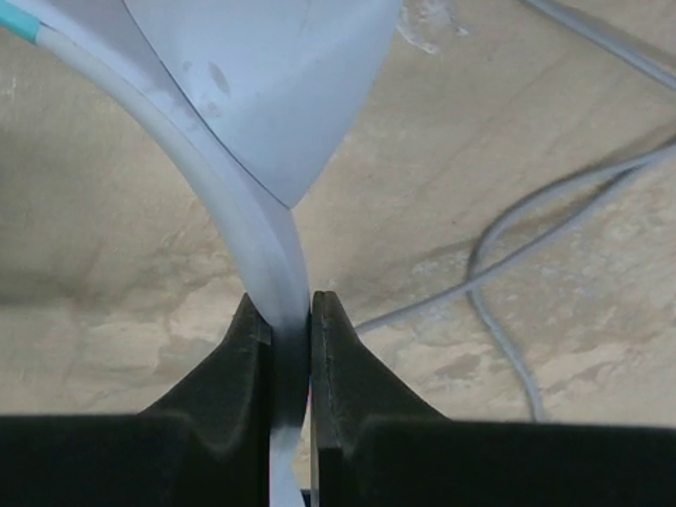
* **farther-by the spot at pixel [184, 291] vs the spot at pixel [295, 280]:** 12.7 centimeters
* **viewer distance to the spot at pixel [462, 253]:** 25.8 centimeters
* **deeper object, the spot at pixel [158, 173] vs the spot at pixel [435, 260]:** the spot at pixel [435, 260]
* **distance from camera to the spot at pixel [376, 373]:** 9.3 centimeters
* **the spot at pixel [239, 324] camera range:** 11.7 centimeters
* **the spot at pixel [184, 291] distance from the spot at pixel [376, 373]:** 16.6 centimeters
* **Euclidean distance the spot at pixel [295, 280] to the spot at pixel [239, 324]:** 1.4 centimeters
